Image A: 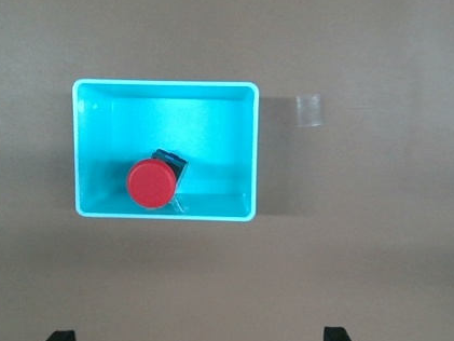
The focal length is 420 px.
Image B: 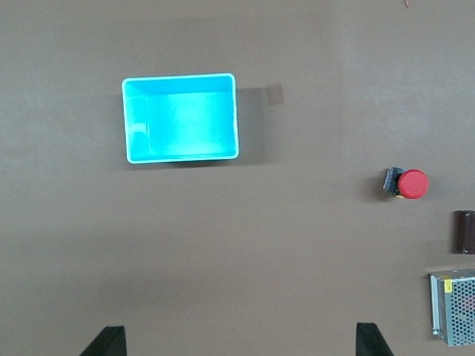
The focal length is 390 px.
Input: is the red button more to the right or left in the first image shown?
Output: Left
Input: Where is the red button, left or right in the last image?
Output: Right
